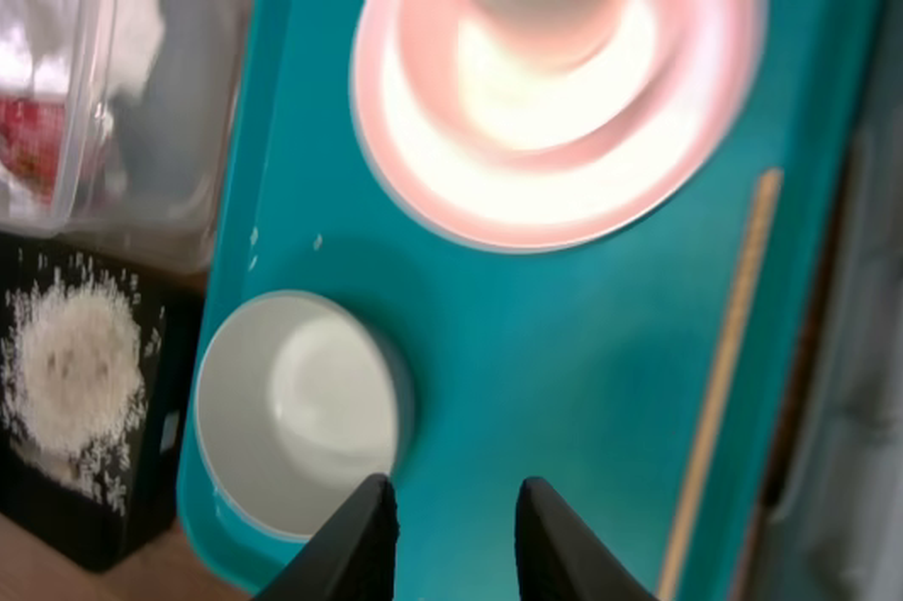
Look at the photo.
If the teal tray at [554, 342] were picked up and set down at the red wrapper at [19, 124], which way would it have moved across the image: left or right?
left
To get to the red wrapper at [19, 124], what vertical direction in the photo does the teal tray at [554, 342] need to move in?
up
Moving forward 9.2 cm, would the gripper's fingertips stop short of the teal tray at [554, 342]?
yes
